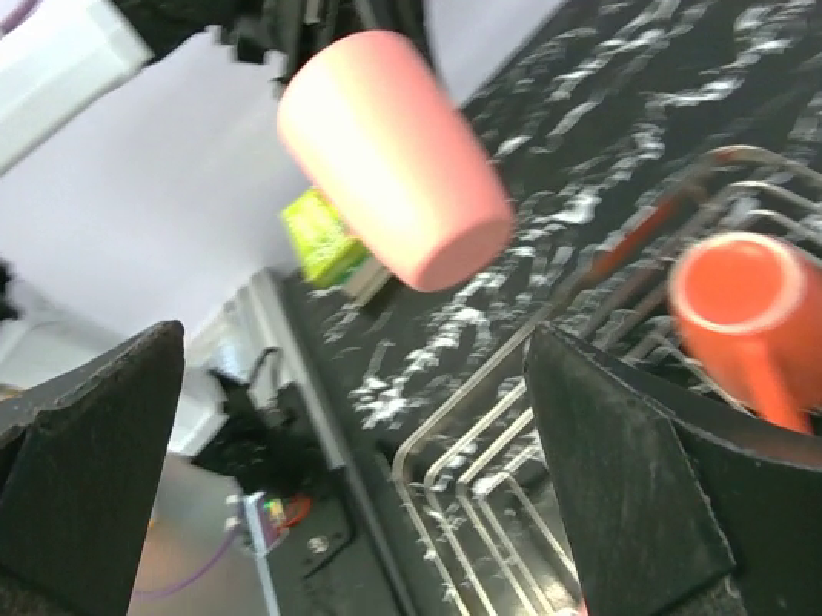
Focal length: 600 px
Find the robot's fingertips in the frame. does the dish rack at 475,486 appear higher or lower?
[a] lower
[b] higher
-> a
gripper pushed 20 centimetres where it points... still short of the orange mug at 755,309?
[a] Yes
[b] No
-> b
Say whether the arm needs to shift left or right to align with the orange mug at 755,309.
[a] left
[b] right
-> b
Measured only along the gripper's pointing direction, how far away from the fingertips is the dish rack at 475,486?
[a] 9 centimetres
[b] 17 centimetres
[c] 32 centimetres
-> a
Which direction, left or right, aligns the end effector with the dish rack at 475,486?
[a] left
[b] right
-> b
